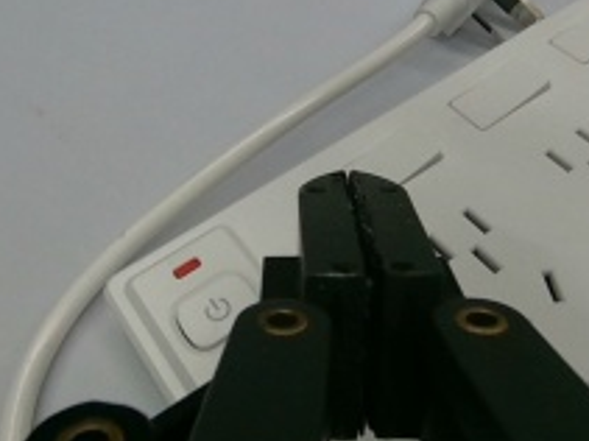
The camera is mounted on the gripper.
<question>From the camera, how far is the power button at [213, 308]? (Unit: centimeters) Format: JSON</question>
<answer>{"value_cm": 13.8}</answer>
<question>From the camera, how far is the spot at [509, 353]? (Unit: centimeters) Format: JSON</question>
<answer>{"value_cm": 6.5}</answer>
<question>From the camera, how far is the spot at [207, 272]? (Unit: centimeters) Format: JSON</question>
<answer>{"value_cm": 14.4}</answer>
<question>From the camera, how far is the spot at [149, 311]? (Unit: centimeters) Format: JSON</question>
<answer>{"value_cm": 13.9}</answer>
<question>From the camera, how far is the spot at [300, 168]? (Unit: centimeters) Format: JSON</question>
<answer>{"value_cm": 16.1}</answer>
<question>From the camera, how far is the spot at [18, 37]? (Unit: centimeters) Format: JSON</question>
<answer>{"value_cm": 23.4}</answer>
